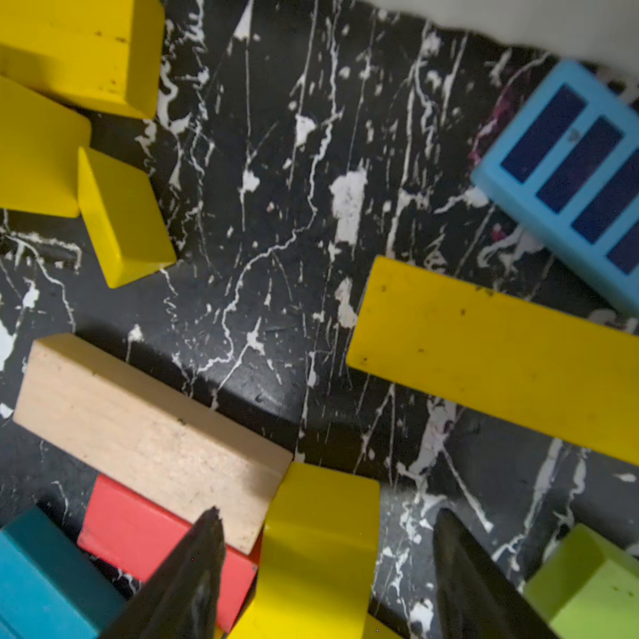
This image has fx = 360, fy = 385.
> Along the gripper's axis, how far is the long yellow bar at (591, 384) ahead of the jaws? Answer in centimeters.
Approximately 1.2 cm.
> The long yellow bar at (591, 384) sideways from the fingers: how far? Answer in centimeters.
Close to 6.6 cm to the right.
> How far is the long yellow bar at (591, 384) displaced vertically from the end effector's aim, in the end effector frame? Answer in centimeters.
The long yellow bar at (591, 384) is 3.5 cm up.
